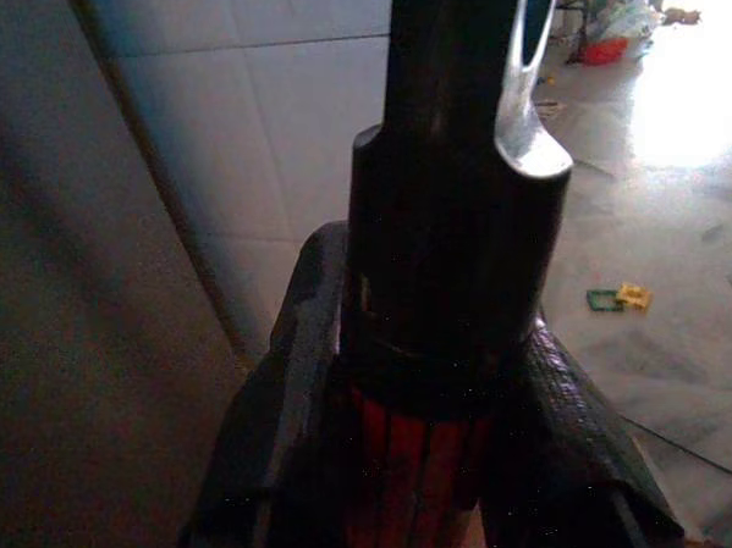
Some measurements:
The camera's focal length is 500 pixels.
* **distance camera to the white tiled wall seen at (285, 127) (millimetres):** 531
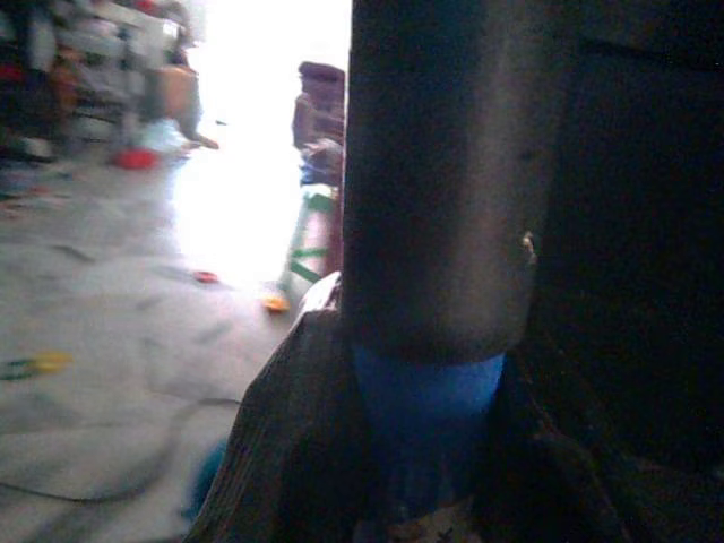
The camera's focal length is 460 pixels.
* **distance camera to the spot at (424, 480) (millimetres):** 67
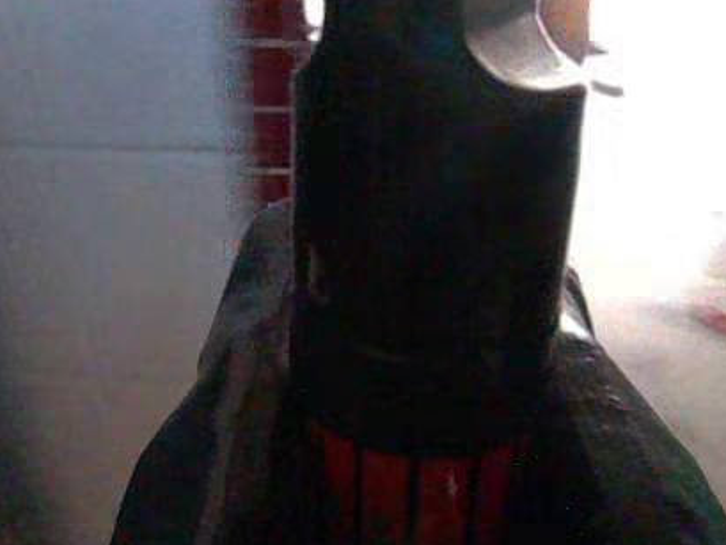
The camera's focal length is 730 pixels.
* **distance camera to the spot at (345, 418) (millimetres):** 63
